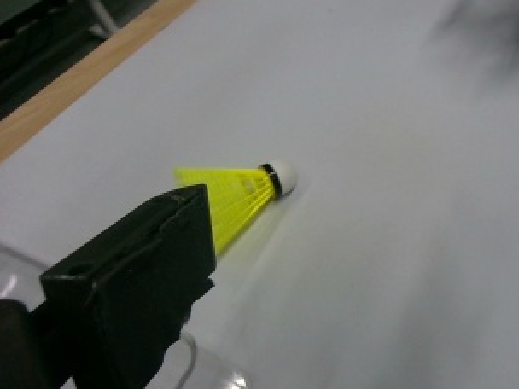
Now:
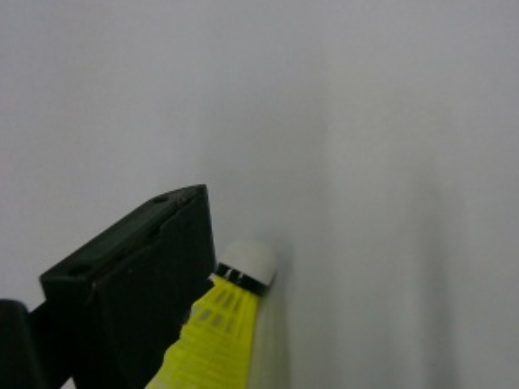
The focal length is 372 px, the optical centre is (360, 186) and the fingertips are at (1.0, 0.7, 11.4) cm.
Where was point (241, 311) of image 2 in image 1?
[263, 194]
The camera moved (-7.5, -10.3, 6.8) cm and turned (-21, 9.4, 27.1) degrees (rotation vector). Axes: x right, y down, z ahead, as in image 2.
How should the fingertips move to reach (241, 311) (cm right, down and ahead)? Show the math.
In image 1: (263, 194)
Lens distortion: small
With the camera's turn undone = (263, 194) rotated by (21, -9.4, -27.1) degrees = (173, 119)
Parallax in y = 119 - 311 = -192 px
Pixels from centre = 119 - 186 = -67 px
Depth = (focal length · move down - pixels from centre · move ahead) / parallax = (372 · (-10.3) - (-67) · 6.8) / (-192) = (-3831.6 - (-455.6)) / (-192) = -3376 / (-192) = 17.6 cm
Right of the camera = (x - centre x) · depth / focal length = (241 - 360) · 17.6 / 372 = -5.6 cm
Down from the camera = (y - centre y) · depth / focal length = (311 - 186) · 17.6 / 372 = 5.9 cm
From the fingertips = (right, down, depth) - fingertips = (-5.6, 5.9, 17.6) - (1.0, 0.7, 11.4) = (-6.6, 5.2, 6.2) cm
If I closed now, would that point be between the fingertips? no
